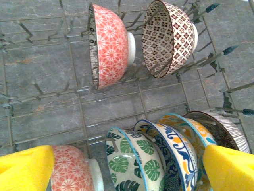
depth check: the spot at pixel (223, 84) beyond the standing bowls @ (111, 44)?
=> yep
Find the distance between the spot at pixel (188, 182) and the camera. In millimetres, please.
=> 163
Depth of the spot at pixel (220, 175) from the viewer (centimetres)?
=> 7.8
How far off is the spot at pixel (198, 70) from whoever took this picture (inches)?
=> 14.2
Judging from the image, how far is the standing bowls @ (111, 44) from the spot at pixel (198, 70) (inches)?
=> 10.2
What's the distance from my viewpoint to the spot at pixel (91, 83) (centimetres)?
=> 31.0
